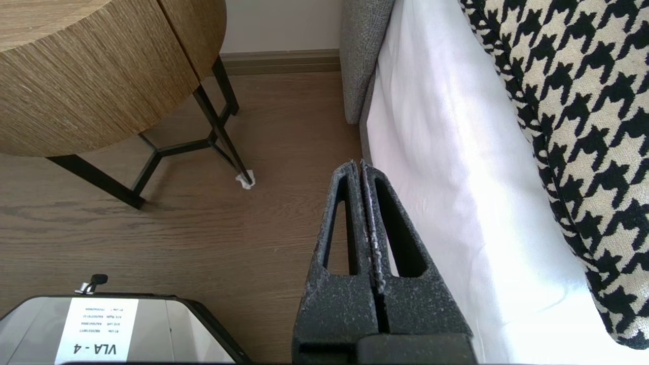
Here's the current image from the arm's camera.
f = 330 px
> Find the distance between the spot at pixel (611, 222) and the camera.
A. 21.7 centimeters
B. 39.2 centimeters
A. 21.7 centimeters
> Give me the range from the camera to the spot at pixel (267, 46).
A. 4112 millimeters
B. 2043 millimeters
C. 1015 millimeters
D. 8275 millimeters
C. 1015 millimeters
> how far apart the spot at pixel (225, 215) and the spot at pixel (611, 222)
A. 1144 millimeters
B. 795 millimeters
B. 795 millimeters
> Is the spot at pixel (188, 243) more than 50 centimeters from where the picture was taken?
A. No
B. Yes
B. Yes
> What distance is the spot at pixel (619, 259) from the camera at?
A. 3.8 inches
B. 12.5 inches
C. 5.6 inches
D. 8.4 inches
D. 8.4 inches
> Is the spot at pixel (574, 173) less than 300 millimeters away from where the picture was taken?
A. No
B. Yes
B. Yes
